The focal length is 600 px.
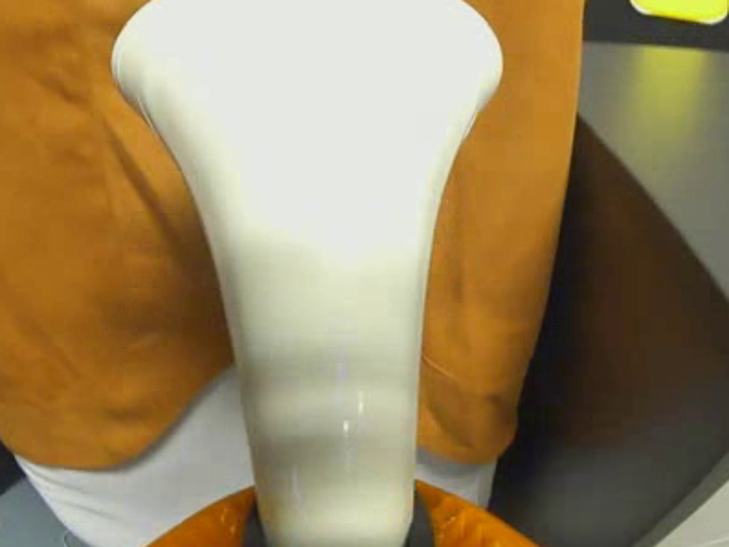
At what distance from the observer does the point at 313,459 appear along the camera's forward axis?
0.111 m

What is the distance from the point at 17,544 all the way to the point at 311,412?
4.693 feet

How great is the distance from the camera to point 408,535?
0.118 meters

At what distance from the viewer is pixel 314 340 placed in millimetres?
109

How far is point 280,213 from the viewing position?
0.107 metres

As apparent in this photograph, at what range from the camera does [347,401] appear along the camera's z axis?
110 mm

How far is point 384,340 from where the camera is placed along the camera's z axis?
0.111 m

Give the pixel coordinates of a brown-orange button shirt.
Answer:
(15, 32)

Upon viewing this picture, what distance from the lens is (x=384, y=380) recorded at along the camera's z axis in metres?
0.112

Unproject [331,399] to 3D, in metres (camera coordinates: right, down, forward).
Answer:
(-0.006, 0.027, 0.110)

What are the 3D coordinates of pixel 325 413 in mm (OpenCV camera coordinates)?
(-7, 30, 110)

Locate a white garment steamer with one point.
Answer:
[322, 160]

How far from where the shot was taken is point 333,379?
0.110 meters
